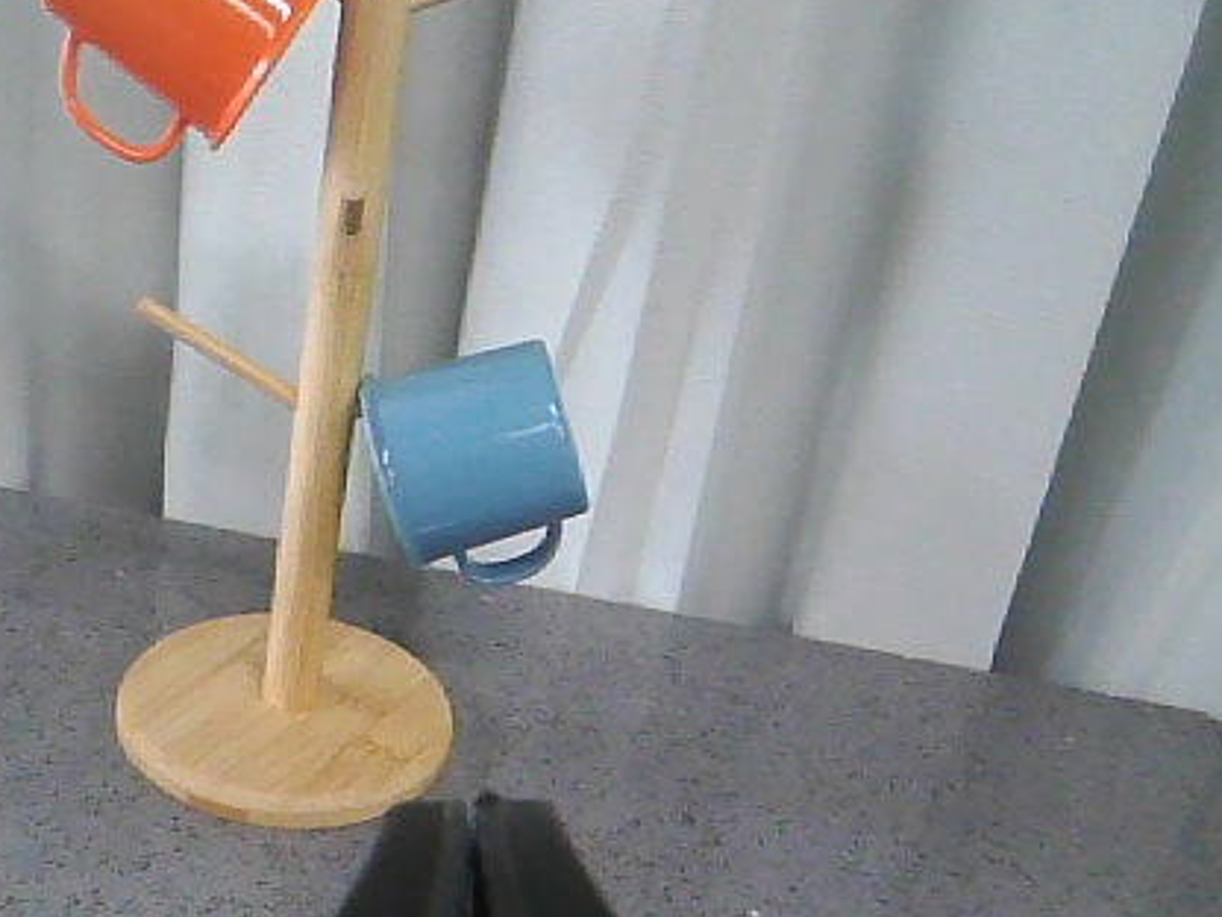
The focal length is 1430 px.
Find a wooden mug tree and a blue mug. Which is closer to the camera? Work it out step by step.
Wooden mug tree: pixel (283, 715), depth ≈ 55.7 cm
Blue mug: pixel (471, 442), depth ≈ 49.0 cm
Depths: 49.0 < 55.7
Closer to the camera: blue mug
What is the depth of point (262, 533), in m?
0.707
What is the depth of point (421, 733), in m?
0.561
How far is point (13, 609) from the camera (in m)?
0.611
